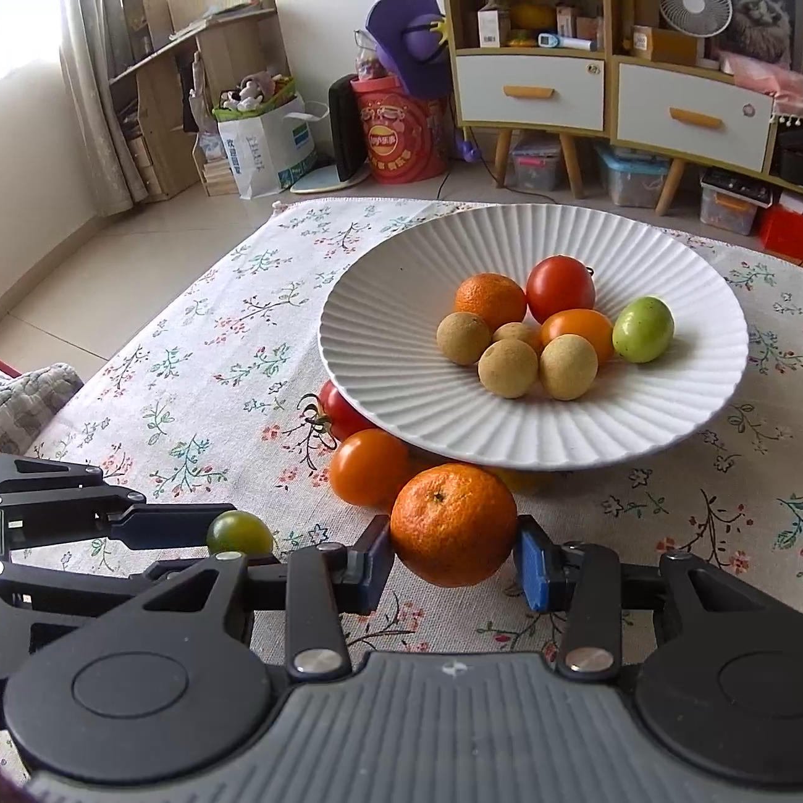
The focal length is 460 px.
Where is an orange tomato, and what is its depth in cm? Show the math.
Location: (588, 324)
Edge pixels: (545, 321), (612, 341)
Size in pixels = √((612 - 545)² + (341 - 321)²) = 70 px
True size ≈ 3.3 cm
Depth = focal length · true size / size in pixels = 460 · 3.3 / 70 = 21.7 cm
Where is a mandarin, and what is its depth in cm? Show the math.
Location: (454, 519)
Edge pixels: (390, 525), (516, 525)
Size in pixels = 516 - 390 = 126 px
True size ≈ 3.6 cm
Depth = focal length · true size / size in pixels = 460 · 3.6 / 126 = 13.1 cm
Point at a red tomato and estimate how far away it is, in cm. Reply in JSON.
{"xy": [561, 283], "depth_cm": 22.1}
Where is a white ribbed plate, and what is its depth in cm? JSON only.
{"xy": [386, 307], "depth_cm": 23.9}
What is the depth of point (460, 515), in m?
0.124
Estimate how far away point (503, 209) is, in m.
0.280
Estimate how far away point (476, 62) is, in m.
0.847
